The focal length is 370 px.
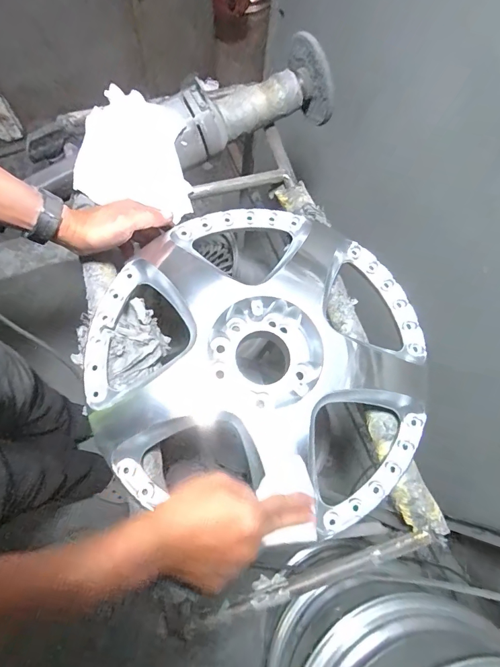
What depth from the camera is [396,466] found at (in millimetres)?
461

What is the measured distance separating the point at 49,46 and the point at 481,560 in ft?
6.314

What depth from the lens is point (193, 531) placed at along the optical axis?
0.314 metres

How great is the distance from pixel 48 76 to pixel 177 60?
432 mm

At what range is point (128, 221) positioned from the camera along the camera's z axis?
463 millimetres

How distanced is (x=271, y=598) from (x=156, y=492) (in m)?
0.180

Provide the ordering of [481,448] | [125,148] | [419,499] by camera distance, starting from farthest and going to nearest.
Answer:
[481,448] → [125,148] → [419,499]

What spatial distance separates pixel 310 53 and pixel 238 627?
4.301 feet

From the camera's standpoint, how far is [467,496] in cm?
78.6

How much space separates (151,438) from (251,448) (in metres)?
0.114

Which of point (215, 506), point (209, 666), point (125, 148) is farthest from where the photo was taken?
point (209, 666)

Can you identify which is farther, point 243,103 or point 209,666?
point 209,666

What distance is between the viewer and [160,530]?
306 millimetres

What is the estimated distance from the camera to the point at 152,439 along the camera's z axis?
42.5cm

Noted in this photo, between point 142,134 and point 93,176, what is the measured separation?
0.091 meters

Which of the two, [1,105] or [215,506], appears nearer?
[215,506]

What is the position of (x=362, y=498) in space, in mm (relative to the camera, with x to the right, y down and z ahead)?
(136, 199, 450)

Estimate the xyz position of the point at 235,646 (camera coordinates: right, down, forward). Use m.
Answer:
(-0.039, 0.842, 1.003)

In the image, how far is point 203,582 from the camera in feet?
1.071

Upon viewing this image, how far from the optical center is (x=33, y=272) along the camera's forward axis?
1237mm

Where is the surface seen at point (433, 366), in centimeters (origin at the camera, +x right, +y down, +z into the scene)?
(40.1, 7.1, 81.2)

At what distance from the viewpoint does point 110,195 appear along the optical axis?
21.11 inches
